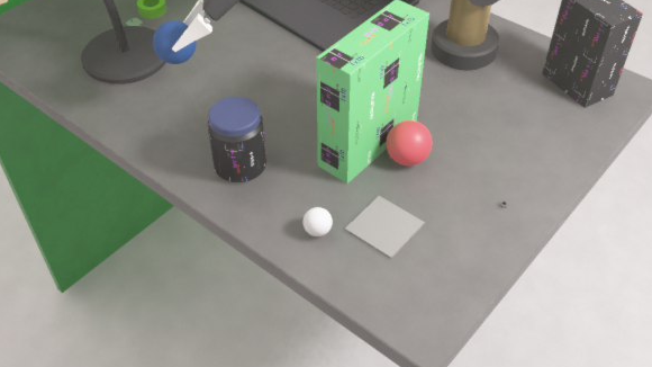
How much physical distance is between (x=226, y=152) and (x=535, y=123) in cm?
49.1

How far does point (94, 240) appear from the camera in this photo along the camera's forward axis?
191.4cm

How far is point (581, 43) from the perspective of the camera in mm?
1149

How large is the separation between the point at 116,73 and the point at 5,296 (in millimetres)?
953

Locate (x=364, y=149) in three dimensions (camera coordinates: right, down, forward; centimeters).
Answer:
(5.6, -5.0, 107.6)

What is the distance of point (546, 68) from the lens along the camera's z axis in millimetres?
1241

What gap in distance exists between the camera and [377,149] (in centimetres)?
110.9

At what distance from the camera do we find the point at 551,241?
2.03 m

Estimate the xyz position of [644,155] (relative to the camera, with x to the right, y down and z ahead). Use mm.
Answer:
(953, -82, 2251)

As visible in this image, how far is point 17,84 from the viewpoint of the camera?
124.7cm

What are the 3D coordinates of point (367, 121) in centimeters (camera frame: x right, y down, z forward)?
(5.7, -8.7, 103.8)

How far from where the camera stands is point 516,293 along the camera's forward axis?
191.4 cm

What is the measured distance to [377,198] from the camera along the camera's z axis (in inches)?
41.79

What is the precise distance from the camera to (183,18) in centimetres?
137.4
